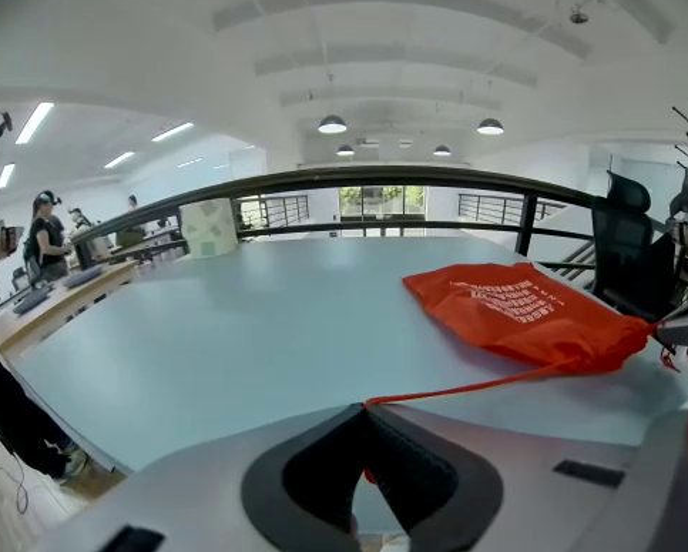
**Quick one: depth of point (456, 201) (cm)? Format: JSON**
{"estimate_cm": 547.5}

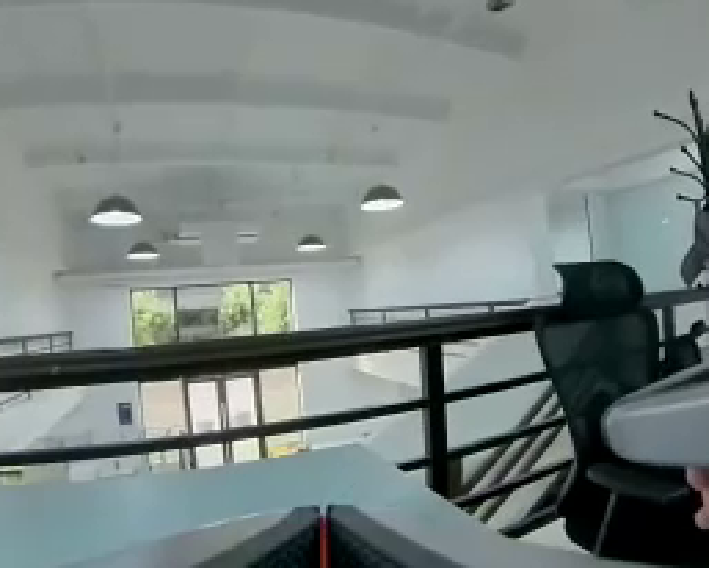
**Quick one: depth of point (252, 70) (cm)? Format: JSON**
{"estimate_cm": 401.5}

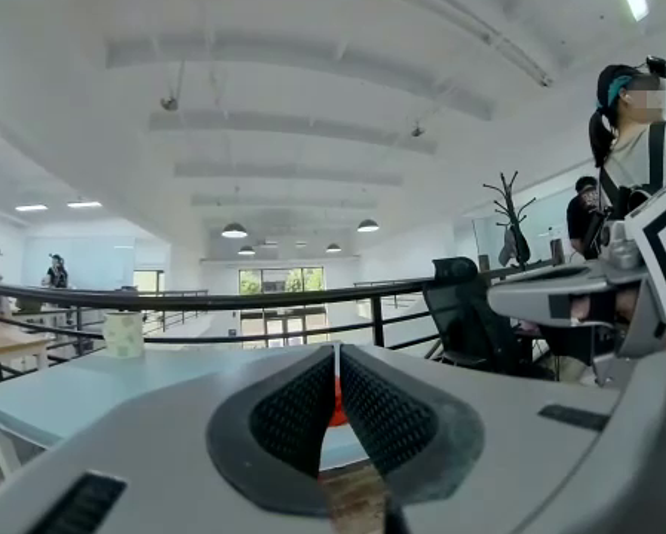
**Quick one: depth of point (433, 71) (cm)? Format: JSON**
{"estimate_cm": 219.4}

